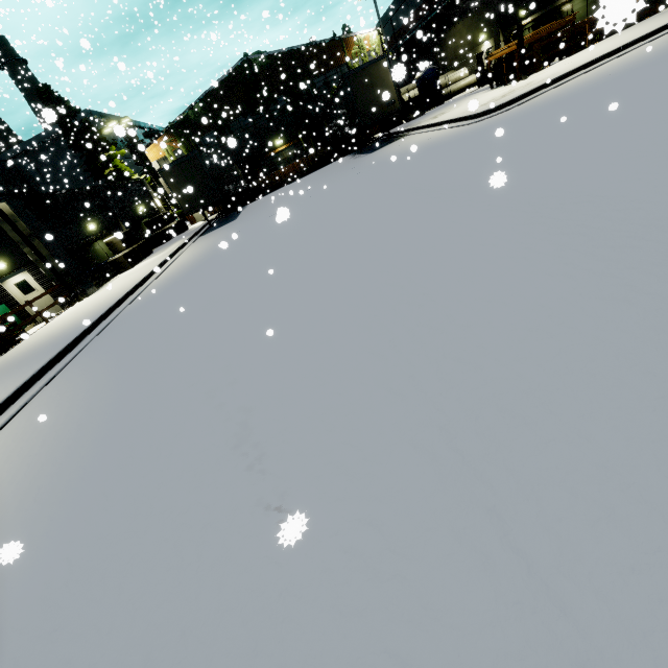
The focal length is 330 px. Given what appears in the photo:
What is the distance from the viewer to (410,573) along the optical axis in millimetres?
1740

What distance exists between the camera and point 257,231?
1363 cm

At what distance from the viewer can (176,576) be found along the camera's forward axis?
2281 millimetres

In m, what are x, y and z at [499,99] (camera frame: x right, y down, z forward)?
(7.04, -9.98, 14.22)

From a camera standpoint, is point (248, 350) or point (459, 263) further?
point (248, 350)

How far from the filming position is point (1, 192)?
24.8 metres

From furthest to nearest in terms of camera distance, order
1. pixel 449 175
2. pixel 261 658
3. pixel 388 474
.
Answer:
pixel 449 175 → pixel 388 474 → pixel 261 658

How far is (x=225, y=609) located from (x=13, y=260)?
20804 mm

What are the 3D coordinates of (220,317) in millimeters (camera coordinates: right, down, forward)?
(-2177, -311, 6422)

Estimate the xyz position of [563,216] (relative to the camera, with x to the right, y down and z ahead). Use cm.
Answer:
(287, -147, 418)

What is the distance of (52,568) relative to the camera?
2.81m

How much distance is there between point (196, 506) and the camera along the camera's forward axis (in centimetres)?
272

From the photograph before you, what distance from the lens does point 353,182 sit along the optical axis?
13859 millimetres

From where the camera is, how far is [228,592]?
2.06 m

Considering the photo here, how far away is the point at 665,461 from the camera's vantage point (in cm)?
168

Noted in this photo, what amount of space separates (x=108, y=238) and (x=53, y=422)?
59.9 ft

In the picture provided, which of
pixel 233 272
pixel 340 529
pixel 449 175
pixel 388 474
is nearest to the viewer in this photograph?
pixel 340 529

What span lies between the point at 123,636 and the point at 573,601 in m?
2.55

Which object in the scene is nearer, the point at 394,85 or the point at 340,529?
the point at 340,529

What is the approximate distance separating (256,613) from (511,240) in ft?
14.7

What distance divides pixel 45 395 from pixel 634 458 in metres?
9.32

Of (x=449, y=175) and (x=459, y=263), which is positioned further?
(x=449, y=175)

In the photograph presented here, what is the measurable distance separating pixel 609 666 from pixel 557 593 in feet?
0.80
